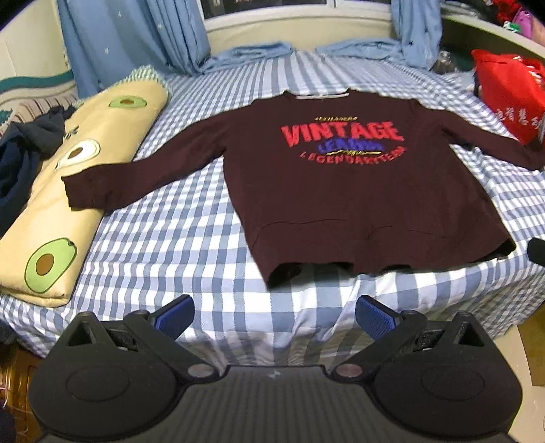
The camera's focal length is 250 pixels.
So how far away from us is the avocado-print pillow at pixel (64, 190) in this picture?
Answer: ~42.7 centimetres.
Distance of point (432, 78) from the lens?
Answer: ~81.3 centimetres.
What's the depth of point (254, 302) in this frame?
Answer: ~31.6 centimetres.
Between point (184, 64) and the avocado-print pillow at pixel (64, 190), how far is it?
Answer: ~106.5 centimetres.
Length of the straight line joining point (439, 234) and point (254, 302)?
Answer: ~29.1 centimetres.
Point (152, 52) — depth?
Answer: ~107.3 centimetres.
Say which is nearer to the lens: point (237, 102) or point (184, 64).
Answer: Point (237, 102).
Depth reading at point (475, 146)?
Answer: ~46.8 centimetres.
